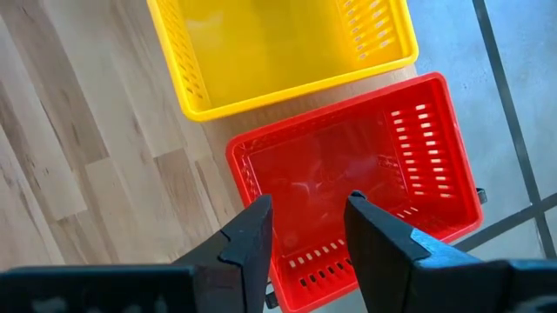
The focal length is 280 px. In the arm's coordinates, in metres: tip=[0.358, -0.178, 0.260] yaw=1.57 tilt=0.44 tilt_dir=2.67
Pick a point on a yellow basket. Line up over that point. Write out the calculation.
Yellow basket: pixel (329, 36)
Where the gripper would land: (249, 177)
Gap right in the image ≈ 0.054 m
Gap up in the image ≈ 0.126 m
Image right, in the arm's axes = (cos(yaw), sin(yaw)) = (cos(1.57), sin(1.57)) = (0.001, 1.000)
Image up, in the arm's axes = (-sin(yaw), cos(yaw)) = (-1.000, 0.001)
Move = gap right · image right + gap up · image up = 0.054 · (0.001, 1.000) + 0.126 · (-1.000, 0.001) = (-0.126, 0.054) m
Target = tip + move = (0.358, -0.178) + (-0.126, 0.054) = (0.232, -0.124) m
Distance to move = √((-0.126)² + 0.054²) = 0.137 m
Lined up before the move (within 0.02 m)? 0.137 ≥ 0.02, so no
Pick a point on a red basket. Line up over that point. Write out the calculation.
Red basket: pixel (376, 144)
Where the gripper would land: (249, 177)
Gap right in the image ≈ 0.100 m
Gap up in the image ≈ 0.034 m
Image right, in the arm's axes = (cos(yaw), sin(yaw)) = (cos(1.57), sin(1.57)) = (0.001, 1.000)
Image up, in the arm's axes = (-sin(yaw), cos(yaw)) = (-1.000, 0.001)
Move = gap right · image right + gap up · image up = 0.100 · (0.001, 1.000) + 0.034 · (-1.000, 0.001) = (-0.034, 0.100) m
Target = tip + move = (0.358, -0.178) + (-0.034, 0.100) = (0.324, -0.078) m
Distance to move = √((-0.034)² + 0.100²) = 0.106 m
Lined up before the move (within 0.02 m)? 0.106 ≥ 0.02, so no
